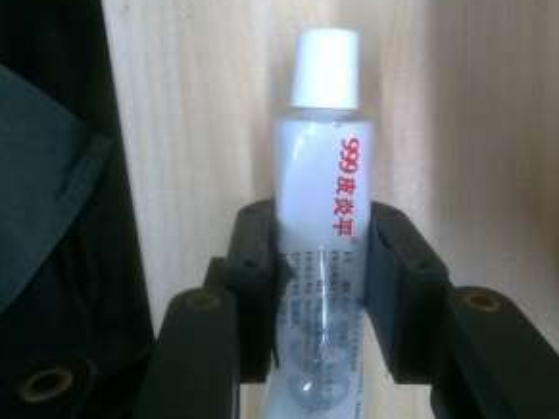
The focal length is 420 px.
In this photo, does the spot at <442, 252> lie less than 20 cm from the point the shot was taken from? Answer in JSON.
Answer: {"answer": true}
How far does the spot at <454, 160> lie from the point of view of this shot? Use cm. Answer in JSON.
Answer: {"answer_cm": 11.0}
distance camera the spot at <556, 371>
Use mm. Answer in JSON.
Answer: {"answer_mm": 55}
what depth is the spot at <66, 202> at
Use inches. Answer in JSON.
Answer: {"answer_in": 8.4}
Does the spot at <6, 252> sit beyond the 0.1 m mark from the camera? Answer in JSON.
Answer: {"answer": true}
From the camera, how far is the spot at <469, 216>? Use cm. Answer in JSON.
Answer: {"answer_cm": 11.3}
